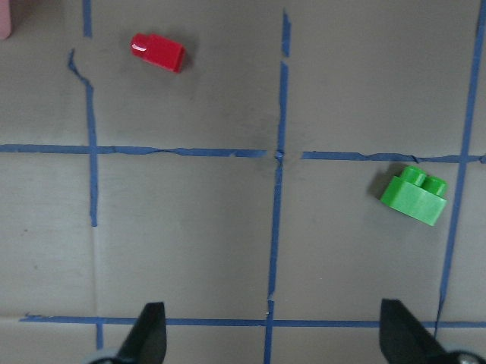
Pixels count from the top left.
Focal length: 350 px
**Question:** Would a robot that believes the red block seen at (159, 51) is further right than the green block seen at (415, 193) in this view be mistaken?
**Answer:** Yes

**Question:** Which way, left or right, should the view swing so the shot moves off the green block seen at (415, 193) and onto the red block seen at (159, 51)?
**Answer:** Left

